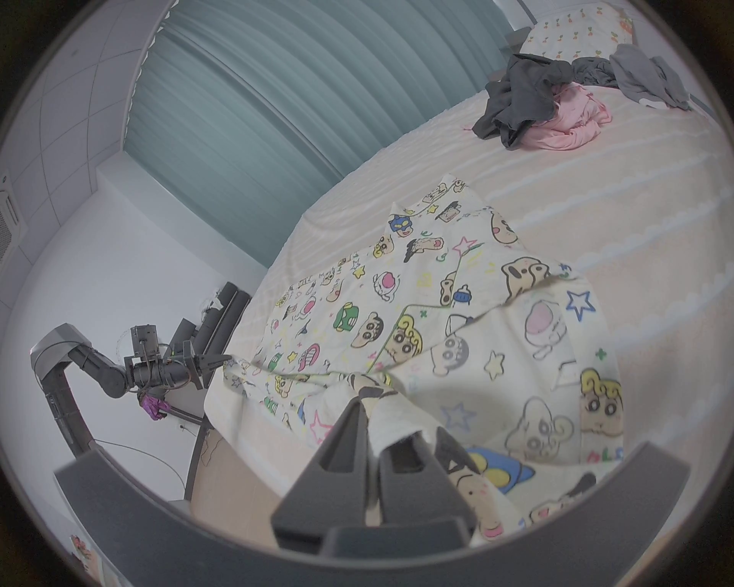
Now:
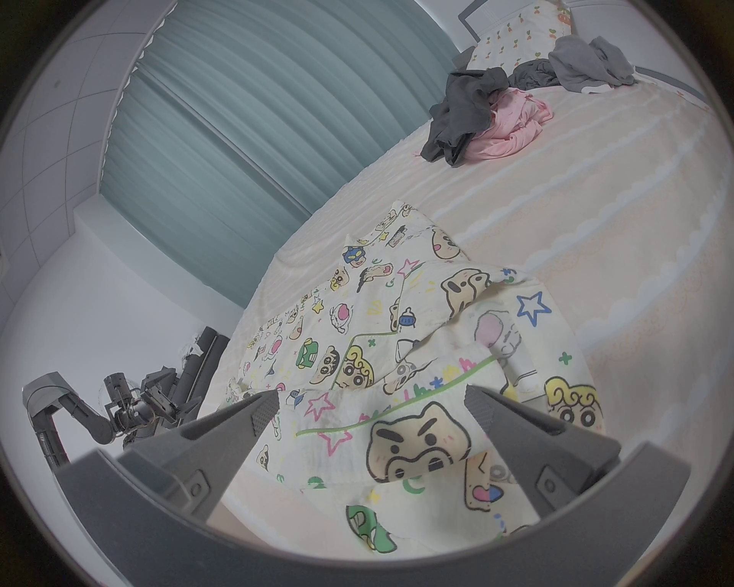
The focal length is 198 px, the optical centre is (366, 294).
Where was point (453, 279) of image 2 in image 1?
[514, 264]
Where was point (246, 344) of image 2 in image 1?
[273, 301]
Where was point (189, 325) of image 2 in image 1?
[211, 279]
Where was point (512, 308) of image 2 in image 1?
[562, 301]
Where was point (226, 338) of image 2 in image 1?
[247, 294]
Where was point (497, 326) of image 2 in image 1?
[547, 316]
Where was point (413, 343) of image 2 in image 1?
[466, 319]
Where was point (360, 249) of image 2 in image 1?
[407, 219]
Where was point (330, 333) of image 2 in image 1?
[372, 299]
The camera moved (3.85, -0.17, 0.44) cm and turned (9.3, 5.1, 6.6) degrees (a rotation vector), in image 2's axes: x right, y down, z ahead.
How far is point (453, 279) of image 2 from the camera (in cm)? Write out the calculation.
In image 1: (514, 264)
Lens distortion: too large to triangulate
Depth by eye ≈ 15.3 cm
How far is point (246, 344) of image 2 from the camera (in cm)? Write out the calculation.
In image 1: (273, 301)
Lens distortion: too large to triangulate
Depth by eye ≈ 57.8 cm
